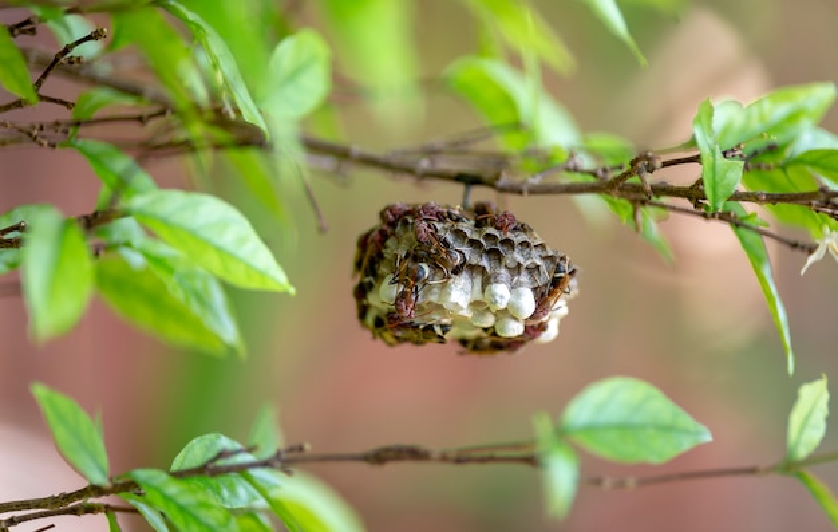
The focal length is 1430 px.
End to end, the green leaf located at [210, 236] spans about 4 centimeters.
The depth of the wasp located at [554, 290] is 33 centimeters.
